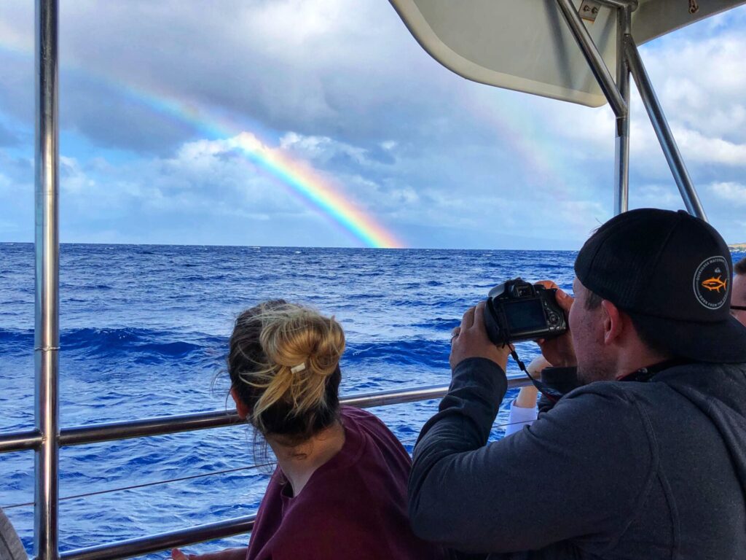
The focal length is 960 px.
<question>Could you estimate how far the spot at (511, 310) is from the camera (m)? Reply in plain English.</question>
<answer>The camera sees the spot at (511, 310) at a depth of 1.50 m.</answer>
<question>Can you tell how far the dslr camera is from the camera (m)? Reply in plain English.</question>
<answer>From the viewpoint of this photo, the dslr camera is 1.51 m away.</answer>
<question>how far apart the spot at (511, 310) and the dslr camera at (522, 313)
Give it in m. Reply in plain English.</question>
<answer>distance from the spot at (511, 310) to the dslr camera at (522, 313) is roughly 0.02 m</answer>
